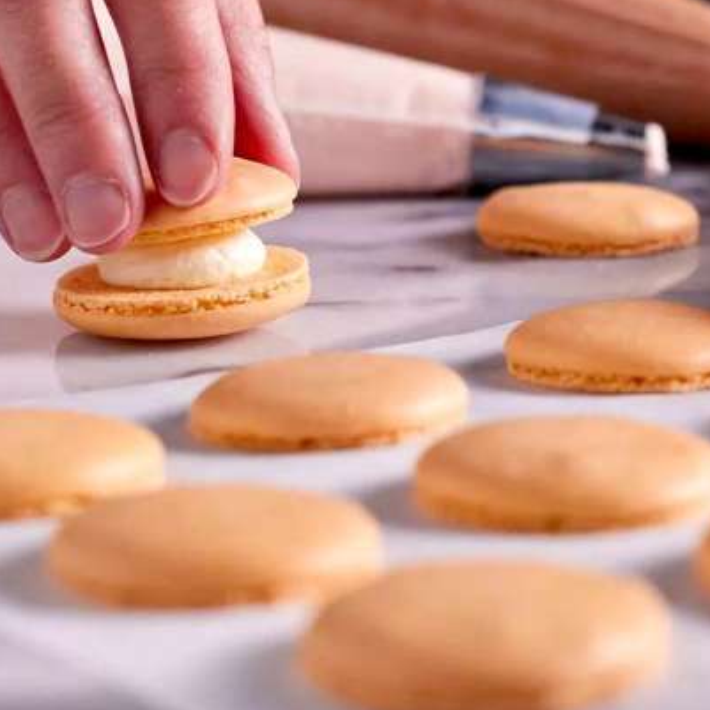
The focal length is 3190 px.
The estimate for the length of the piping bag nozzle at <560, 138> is 0.042 metres.
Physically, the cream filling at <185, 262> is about 0.029 metres in length.
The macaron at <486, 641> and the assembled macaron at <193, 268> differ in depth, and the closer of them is the macaron.
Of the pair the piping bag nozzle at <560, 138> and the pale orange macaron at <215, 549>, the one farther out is the piping bag nozzle.
